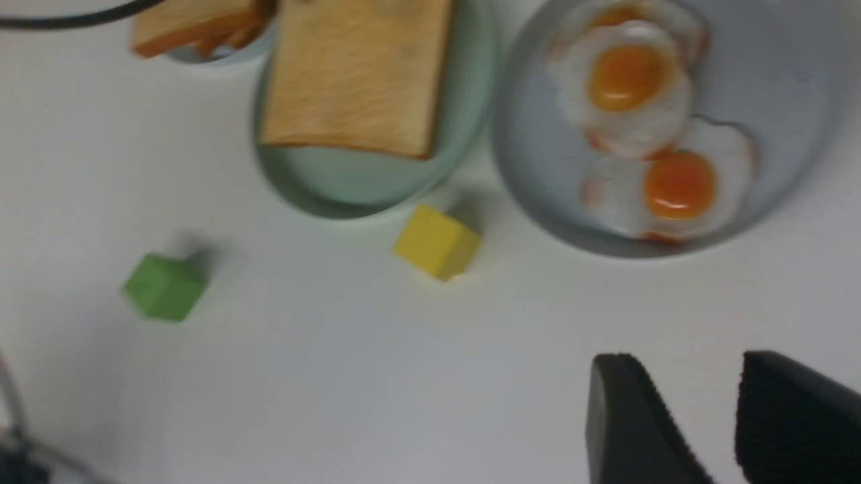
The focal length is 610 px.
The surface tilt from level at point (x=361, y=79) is 22 deg.
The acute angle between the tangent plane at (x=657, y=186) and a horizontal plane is 10 deg.
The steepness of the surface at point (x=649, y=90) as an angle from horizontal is 15 deg.
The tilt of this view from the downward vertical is 27 deg.
